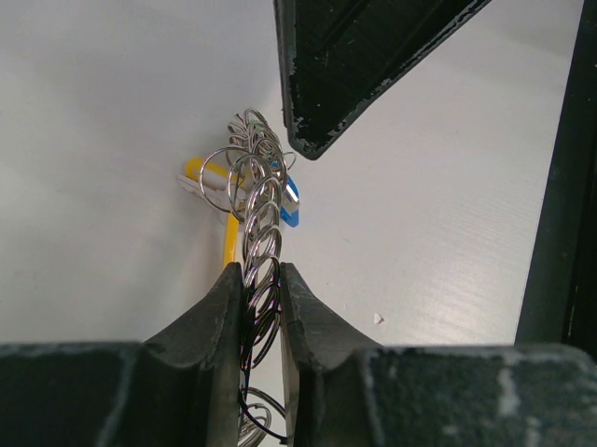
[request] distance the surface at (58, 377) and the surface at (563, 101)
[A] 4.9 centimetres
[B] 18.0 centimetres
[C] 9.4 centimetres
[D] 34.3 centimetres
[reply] D
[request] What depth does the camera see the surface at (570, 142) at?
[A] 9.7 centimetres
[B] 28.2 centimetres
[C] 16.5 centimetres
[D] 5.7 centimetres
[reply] B
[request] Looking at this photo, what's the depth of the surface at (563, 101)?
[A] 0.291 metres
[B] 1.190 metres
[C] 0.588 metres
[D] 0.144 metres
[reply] A
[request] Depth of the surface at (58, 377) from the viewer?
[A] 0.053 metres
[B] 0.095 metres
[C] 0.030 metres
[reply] C
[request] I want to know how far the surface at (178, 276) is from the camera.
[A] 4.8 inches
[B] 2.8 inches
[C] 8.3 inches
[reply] C
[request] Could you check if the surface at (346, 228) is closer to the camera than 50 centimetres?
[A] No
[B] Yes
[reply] B
